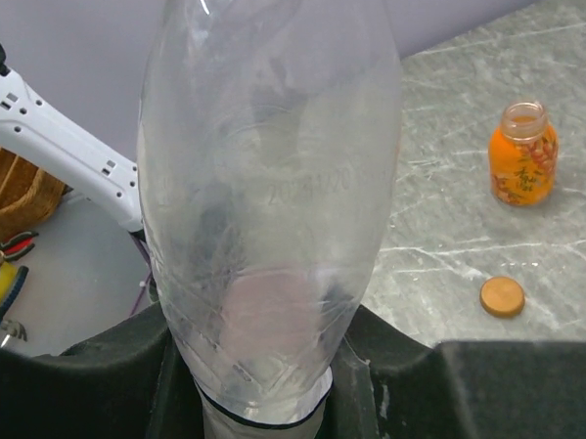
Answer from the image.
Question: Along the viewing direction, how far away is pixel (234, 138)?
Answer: In this image, the depth of pixel (234, 138) is roughly 6.9 cm.

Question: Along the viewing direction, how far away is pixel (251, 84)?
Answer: In this image, the depth of pixel (251, 84) is roughly 6.7 cm.

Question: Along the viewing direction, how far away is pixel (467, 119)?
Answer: In this image, the depth of pixel (467, 119) is roughly 57.5 cm.

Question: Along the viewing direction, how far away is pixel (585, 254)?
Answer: In this image, the depth of pixel (585, 254) is roughly 42.6 cm.

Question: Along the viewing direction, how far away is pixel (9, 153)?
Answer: In this image, the depth of pixel (9, 153) is roughly 95.5 cm.

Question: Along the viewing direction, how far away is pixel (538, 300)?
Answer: In this image, the depth of pixel (538, 300) is roughly 41.8 cm.

